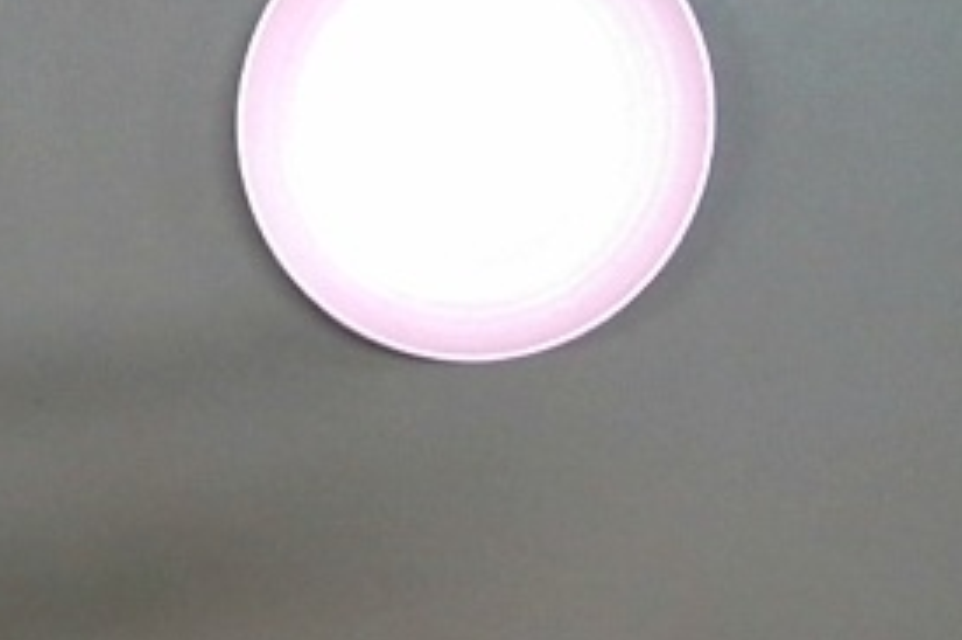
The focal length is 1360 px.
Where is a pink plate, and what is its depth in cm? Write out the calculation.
Location: (481, 92)
Opposite edges: (239, 118), (711, 118)
Size in the image = 711 - 239 = 472 px
Real size ≈ 19.5 cm
Depth = focal length * real size / size in the image = 1360 * 19.5 / 472 = 56.2 cm
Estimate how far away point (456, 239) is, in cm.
57.9
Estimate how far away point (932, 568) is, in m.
0.606
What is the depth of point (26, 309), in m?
0.603
